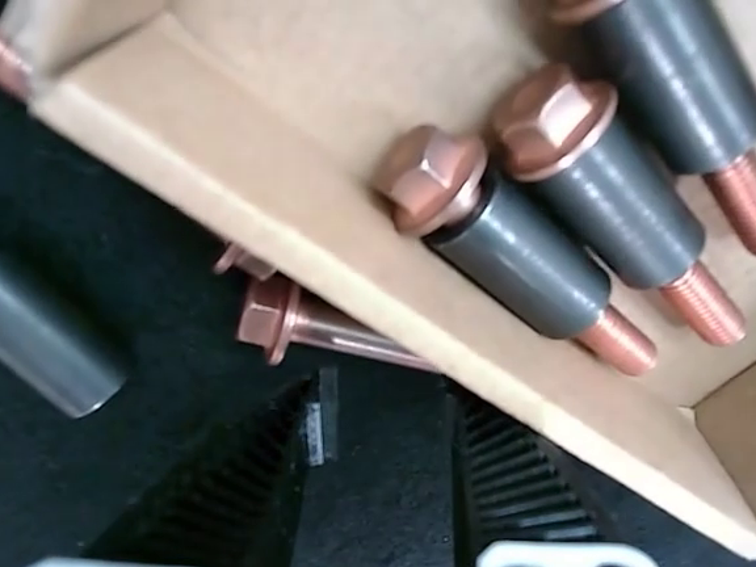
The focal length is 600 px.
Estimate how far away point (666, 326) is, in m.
0.146
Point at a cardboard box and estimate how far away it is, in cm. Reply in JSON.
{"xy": [234, 75], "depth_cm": 11.0}
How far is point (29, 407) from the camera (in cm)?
14.2
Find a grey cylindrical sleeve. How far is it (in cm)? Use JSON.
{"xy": [508, 248], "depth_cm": 11.2}
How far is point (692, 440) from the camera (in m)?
0.149
